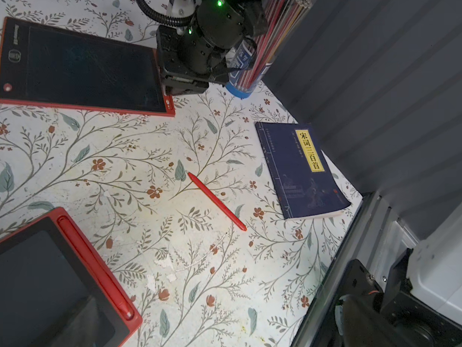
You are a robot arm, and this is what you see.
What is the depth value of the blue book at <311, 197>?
It's 43.6 cm away.
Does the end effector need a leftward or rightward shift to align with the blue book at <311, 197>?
My answer: right.
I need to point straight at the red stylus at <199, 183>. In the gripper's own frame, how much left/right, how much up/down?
Go 2.6 cm left and 9.9 cm down.
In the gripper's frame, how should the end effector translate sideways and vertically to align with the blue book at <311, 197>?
It's 16.2 cm right and 15.7 cm down.
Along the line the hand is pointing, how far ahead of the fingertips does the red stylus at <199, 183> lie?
25.1 cm more.
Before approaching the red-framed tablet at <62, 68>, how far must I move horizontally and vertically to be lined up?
Shift it 21.7 cm left and 4.1 cm up.
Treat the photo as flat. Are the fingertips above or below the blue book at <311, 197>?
The fingertips appear below the blue book at <311, 197> in the photo.
